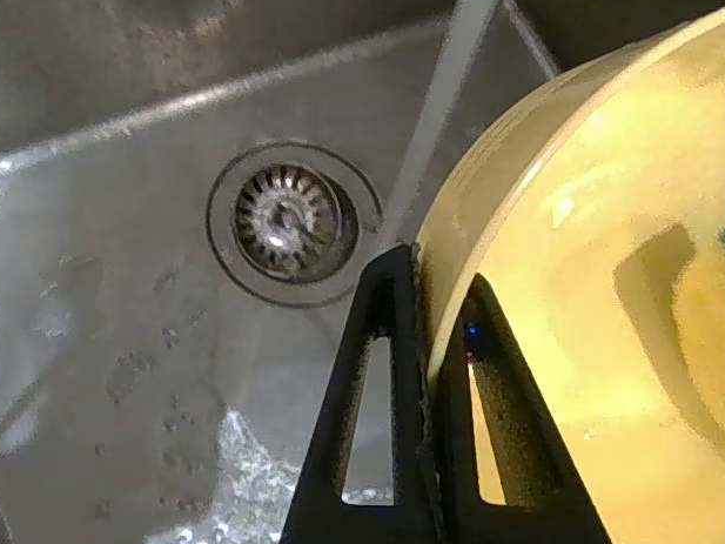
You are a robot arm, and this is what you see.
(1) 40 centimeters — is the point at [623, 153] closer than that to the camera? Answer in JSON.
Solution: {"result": true}
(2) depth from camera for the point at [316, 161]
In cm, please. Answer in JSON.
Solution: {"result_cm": 51.7}
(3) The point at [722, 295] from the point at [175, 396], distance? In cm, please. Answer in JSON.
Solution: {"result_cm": 35.2}
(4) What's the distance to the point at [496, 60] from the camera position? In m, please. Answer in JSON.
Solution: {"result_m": 0.575}
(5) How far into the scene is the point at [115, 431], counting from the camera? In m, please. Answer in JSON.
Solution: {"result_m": 0.429}
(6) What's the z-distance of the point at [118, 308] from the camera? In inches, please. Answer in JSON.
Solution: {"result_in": 17.9}
